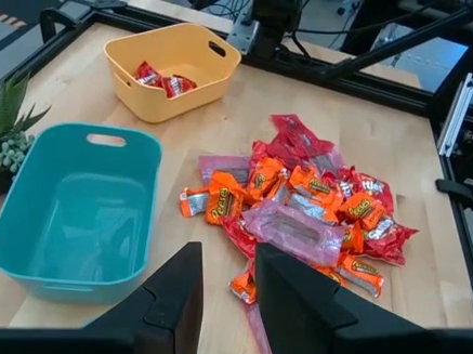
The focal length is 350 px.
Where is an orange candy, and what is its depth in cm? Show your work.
Location: (362, 209)
Edges: (350, 198), (377, 223)
Size in the image = √((377 - 350)² + (223 - 198)²) = 37 px
Real size ≈ 4.8 cm
Distance from the camera = focal length · real size / size in the image = 350 · 4.8 / 37 = 45.4 cm
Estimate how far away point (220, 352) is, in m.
0.360
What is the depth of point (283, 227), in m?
0.438
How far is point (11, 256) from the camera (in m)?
0.343
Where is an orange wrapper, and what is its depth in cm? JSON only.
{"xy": [356, 271], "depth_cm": 42.5}
